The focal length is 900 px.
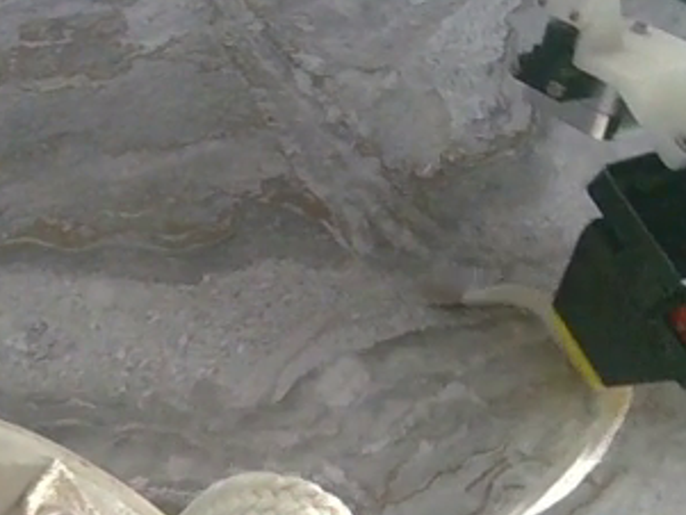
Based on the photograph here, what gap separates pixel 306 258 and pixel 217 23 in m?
0.143

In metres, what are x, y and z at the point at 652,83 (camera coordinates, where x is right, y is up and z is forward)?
(0.097, 0.054, 0.291)

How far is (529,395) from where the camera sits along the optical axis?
34.2 centimetres

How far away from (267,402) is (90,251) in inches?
3.48

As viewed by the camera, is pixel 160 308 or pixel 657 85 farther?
pixel 160 308

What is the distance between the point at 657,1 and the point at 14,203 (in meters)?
0.403

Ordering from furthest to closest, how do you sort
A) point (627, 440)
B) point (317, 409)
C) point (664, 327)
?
point (627, 440), point (317, 409), point (664, 327)

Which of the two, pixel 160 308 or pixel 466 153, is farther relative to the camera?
pixel 466 153

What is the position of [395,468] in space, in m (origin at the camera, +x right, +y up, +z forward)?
(0.018, -0.073, 0.306)

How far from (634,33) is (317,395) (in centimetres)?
16.3

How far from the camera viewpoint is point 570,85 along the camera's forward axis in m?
0.309

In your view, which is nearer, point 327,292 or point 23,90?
point 327,292

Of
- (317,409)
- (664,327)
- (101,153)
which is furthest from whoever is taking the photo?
(101,153)

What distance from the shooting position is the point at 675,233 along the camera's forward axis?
0.870ft

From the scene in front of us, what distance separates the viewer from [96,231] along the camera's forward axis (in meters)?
0.338

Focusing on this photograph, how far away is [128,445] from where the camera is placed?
0.937 feet

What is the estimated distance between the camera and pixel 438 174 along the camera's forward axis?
407 millimetres

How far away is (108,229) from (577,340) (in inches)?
7.04

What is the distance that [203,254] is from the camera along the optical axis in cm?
34.4

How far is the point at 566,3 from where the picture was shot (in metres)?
0.310

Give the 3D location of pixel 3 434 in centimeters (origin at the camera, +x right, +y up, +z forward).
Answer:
(-8.8, -4.6, 22.6)

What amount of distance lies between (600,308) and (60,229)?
0.647ft

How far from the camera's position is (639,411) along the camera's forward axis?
0.351 metres
